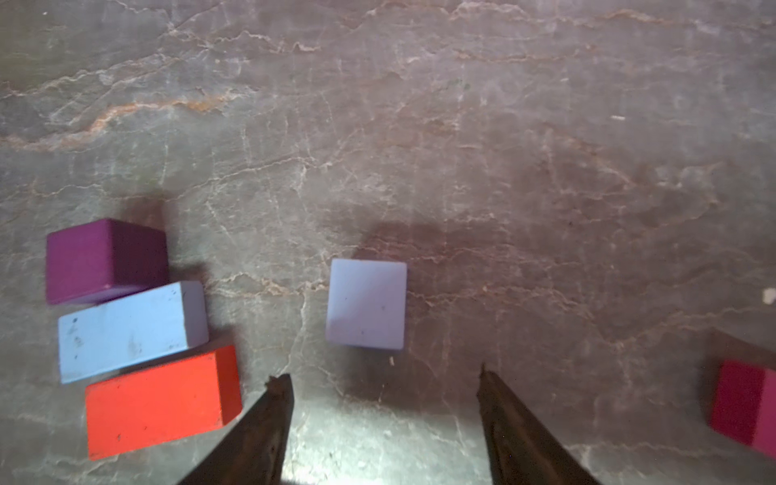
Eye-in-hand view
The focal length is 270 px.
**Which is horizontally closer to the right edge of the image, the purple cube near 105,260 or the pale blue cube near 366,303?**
the pale blue cube

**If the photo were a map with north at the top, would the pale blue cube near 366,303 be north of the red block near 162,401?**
yes

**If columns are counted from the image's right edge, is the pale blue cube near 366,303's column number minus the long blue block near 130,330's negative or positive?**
negative

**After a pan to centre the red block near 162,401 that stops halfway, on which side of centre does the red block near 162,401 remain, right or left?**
left

